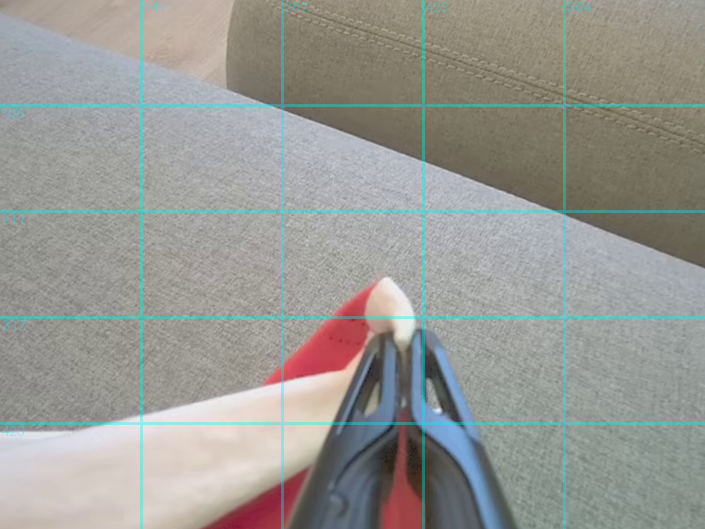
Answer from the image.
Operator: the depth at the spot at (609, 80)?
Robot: 31 cm
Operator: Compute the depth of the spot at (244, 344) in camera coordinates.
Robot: 20 cm
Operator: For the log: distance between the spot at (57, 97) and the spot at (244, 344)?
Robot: 19 cm
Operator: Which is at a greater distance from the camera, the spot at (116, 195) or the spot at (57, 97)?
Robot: the spot at (57, 97)
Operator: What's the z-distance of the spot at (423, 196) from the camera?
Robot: 24 cm
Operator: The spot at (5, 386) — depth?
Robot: 19 cm
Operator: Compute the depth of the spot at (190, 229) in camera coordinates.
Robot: 24 cm
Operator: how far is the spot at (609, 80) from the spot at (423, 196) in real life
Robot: 17 cm
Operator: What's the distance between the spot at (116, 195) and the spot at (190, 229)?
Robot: 4 cm
